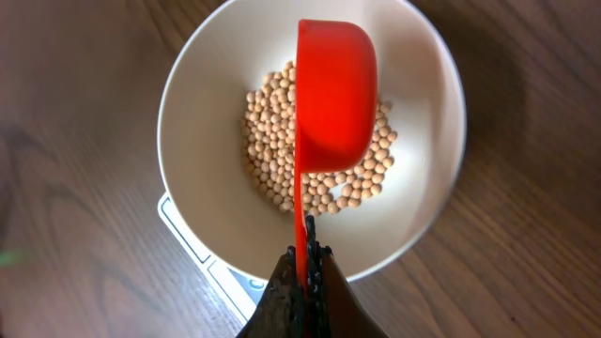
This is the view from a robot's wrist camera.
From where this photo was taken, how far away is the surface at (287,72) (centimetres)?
Roughly 22.2 centimetres.
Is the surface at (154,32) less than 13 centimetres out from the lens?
no
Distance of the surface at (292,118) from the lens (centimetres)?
Estimated at 21.8 centimetres.
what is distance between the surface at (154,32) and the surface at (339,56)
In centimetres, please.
roughly 28.3 centimetres
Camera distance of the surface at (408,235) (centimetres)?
Its depth is about 14.5 centimetres.
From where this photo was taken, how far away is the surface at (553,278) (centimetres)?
I'd say 21.2 centimetres.
